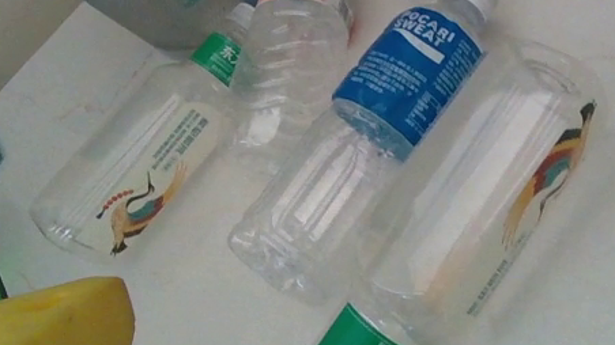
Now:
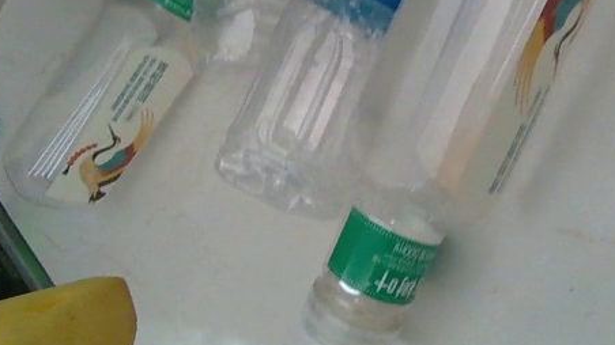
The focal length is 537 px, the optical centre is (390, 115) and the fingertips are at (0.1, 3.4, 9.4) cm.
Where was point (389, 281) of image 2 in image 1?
out of view
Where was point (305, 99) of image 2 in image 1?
[317, 197]
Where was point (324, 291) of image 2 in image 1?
out of view
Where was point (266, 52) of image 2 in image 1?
[289, 148]
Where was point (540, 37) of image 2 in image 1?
[532, 190]
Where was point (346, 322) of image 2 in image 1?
out of view
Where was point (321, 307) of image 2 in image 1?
out of view
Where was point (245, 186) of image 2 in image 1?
[250, 261]
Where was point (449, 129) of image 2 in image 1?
[443, 252]
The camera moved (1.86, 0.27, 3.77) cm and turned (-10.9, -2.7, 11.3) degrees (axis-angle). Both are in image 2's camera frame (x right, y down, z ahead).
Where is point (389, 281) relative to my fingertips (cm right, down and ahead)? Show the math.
Match in image 1: out of view, so can't triangulate
Estimated depth ≈ 20.4 cm
Right of the camera = (x − centre x) × depth ÷ focal length = (389 − 390) × 20.4 ÷ 537 = 0.0 cm
Down from the camera = (y − centre y) × depth ÷ focal length = (281 − 115) × 20.4 ÷ 537 = 6.3 cm
Offset = (right, down, depth) − fingertips = (0.0, 6.3, 20.4) − (0.1, 3.4, 9.4) = (-0.1, 2.9, 11.0) cm
Between the fingers? no
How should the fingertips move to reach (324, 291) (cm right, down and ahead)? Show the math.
Match in image 1: out of view, so can't triangulate
Estimated depth ≈ 21.1 cm
Right of the camera = (x − centre x) × depth ÷ focal length = (324 − 390) × 21.1 ÷ 537 = -2.6 cm
Down from the camera = (y − centre y) × depth ÷ focal length = (291 − 115) × 21.1 ÷ 537 = 6.9 cm
Offset = (right, down, depth) − fingertips = (-2.6, 6.9, 21.1) − (0.1, 3.4, 9.4) = (-2.7, 3.5, 11.7) cm
Between the fingers? no
